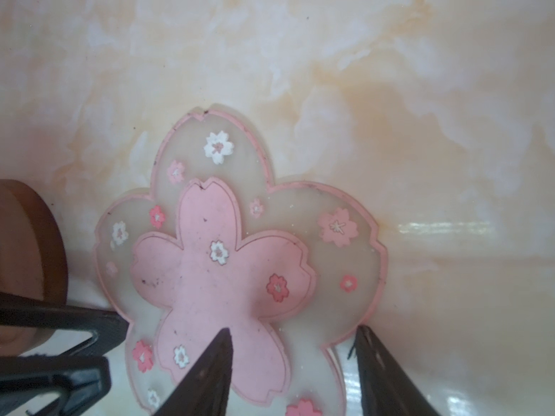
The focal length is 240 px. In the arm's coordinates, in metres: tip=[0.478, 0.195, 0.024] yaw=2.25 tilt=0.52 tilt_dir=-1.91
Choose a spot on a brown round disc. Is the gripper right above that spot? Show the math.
Brown round disc: at (6, 248)
Spot straight below the gripper: (298, 332)
Error right in the picture: about -0.176 m
Error up in the picture: about 0.025 m
Picture right, in the arm's axes = (cos(yaw), sin(yaw)) = (cos(2.25), sin(2.25)) = (-0.628, 0.778)
Picture up, in the arm's axes = (-sin(yaw), cos(yaw)) = (-0.778, -0.628)
Move = error right * picture right + error up * picture up = -0.176 * (-0.628, 0.778) + 0.025 * (-0.778, -0.628) = (0.091, -0.153) m
Target = tip + move = (0.478, 0.195) + (0.091, -0.153) = (0.569, 0.042) m
Length of the move = sqrt(0.091^2 + (-0.153)^2) = 0.178 m
Lined up (within 0.02 m)? 0.178 >= 0.02, so no
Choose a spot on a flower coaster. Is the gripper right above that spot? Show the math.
Flower coaster: at (220, 250)
Spot straight below the gripper: (298, 332)
Error right in the picture: about -0.038 m
Error up in the picture: about 0.031 m
Picture right, in the arm's axes = (cos(yaw), sin(yaw)) = (cos(2.25), sin(2.25)) = (-0.628, 0.778)
Picture up, in the arm's axes = (-sin(yaw), cos(yaw)) = (-0.778, -0.628)
Move = error right * picture right + error up * picture up = -0.038 * (-0.628, 0.778) + 0.031 * (-0.778, -0.628) = (0.000, -0.049) m
Target = tip + move = (0.478, 0.195) + (0.000, -0.049) = (0.478, 0.146) m
Length of the move = sqrt(0.000^2 + (-0.049)^2) = 0.049 m
Lined up (within 0.02 m)? 0.049 >= 0.02, so no
